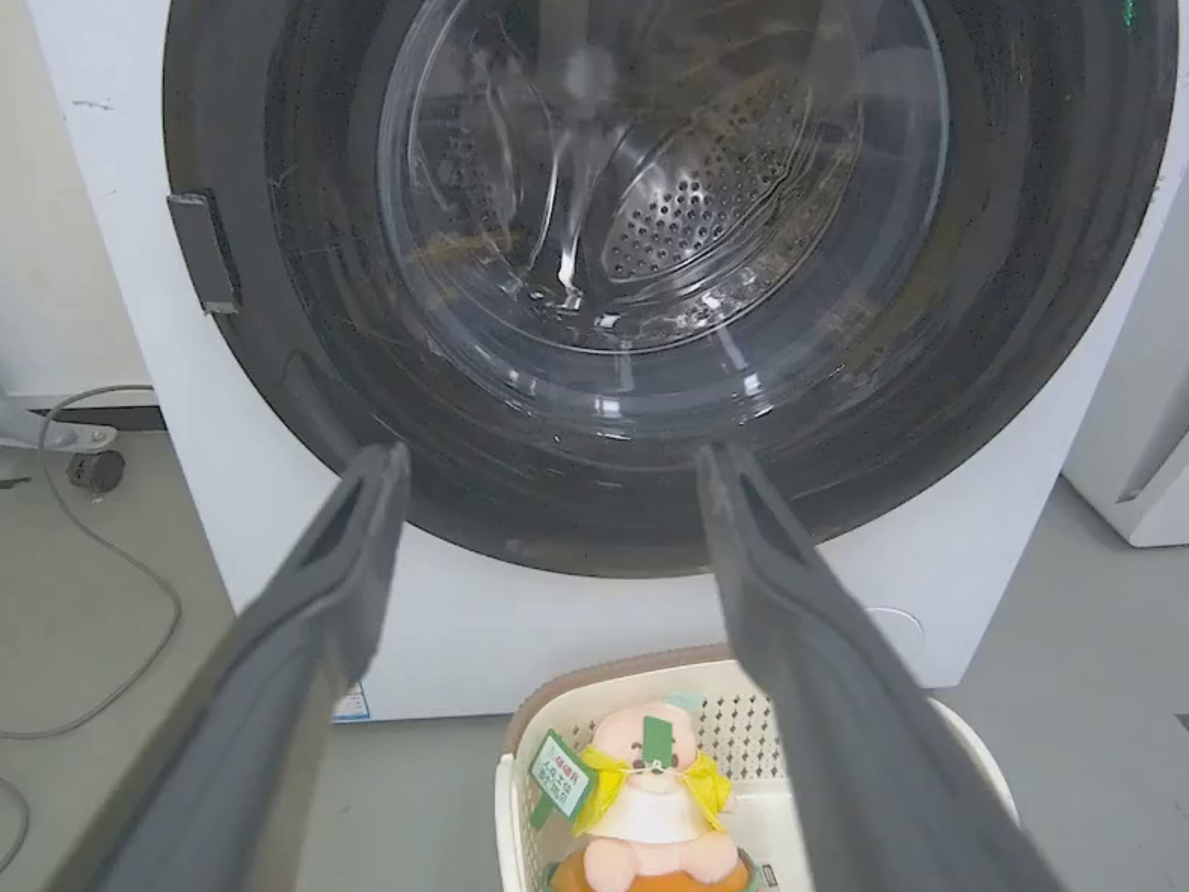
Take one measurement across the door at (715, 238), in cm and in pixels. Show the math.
Physical size ~ 46.8 cm
Edges: (213, 238), (1130, 238)
Size in pixels = 1130 - 213 = 917 px
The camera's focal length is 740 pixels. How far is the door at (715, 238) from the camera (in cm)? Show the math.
Depth = focal length * physical size / size in pixels = 740 * 46.8 / 917 = 37.8 cm
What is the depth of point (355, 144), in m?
0.379
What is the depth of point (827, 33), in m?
0.371
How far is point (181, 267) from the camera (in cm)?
40.2
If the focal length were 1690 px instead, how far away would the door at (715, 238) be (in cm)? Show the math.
Depth = focal length * physical size / size in pixels = 1690 * 46.8 / 917 = 86.3 cm
